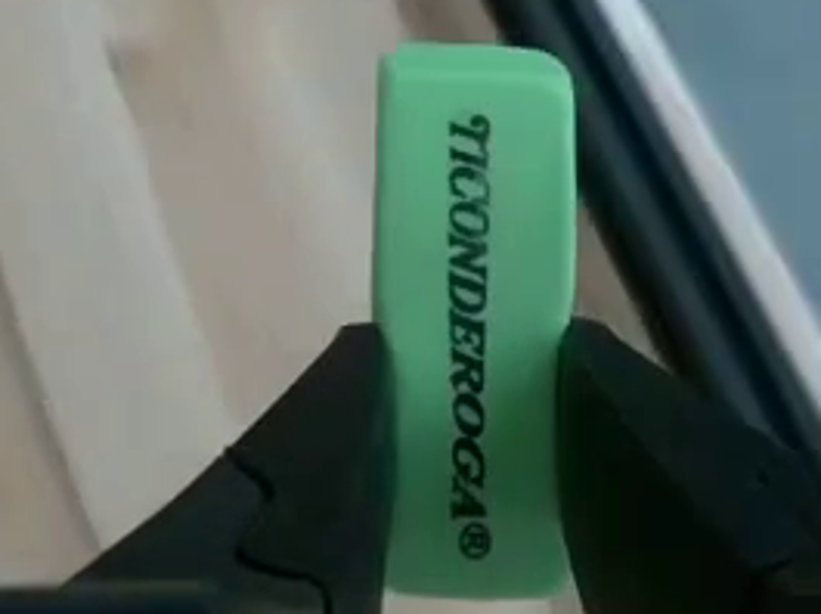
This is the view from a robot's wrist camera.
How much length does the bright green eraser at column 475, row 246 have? Probably 0.055 meters.
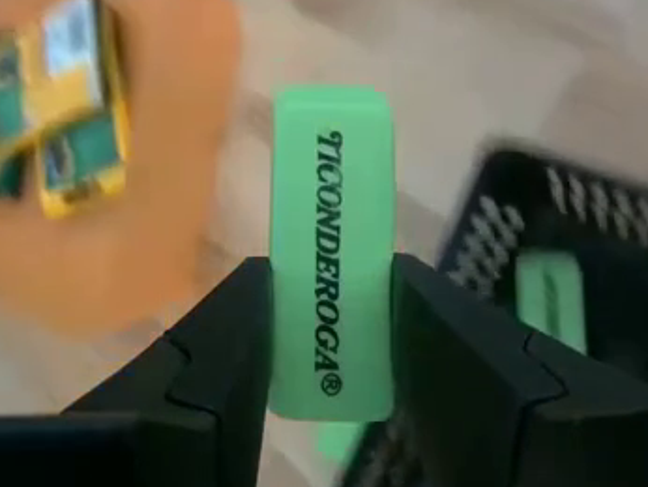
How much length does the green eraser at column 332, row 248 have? Probably 0.056 meters.
